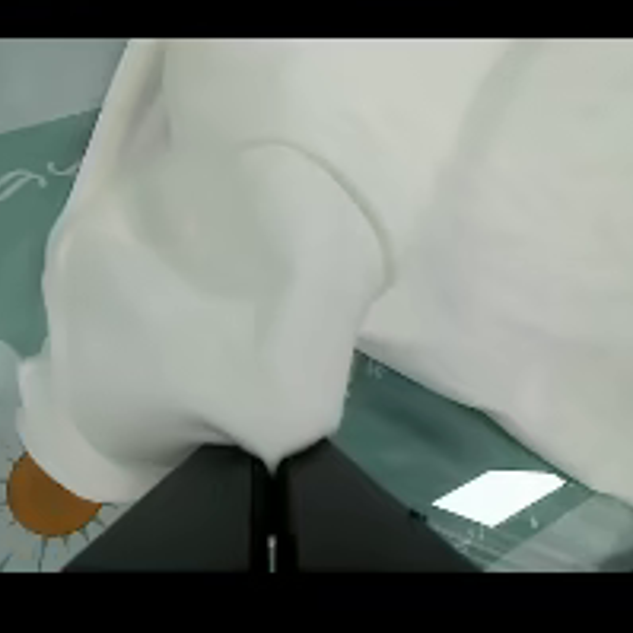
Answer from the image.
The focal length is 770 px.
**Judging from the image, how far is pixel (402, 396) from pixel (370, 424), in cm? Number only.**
2.1

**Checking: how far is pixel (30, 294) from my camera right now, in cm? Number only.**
28.6

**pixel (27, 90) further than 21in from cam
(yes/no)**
No

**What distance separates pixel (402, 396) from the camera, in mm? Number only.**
361

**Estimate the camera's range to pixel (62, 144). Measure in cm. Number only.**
29.2

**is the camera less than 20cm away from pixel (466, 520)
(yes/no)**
No

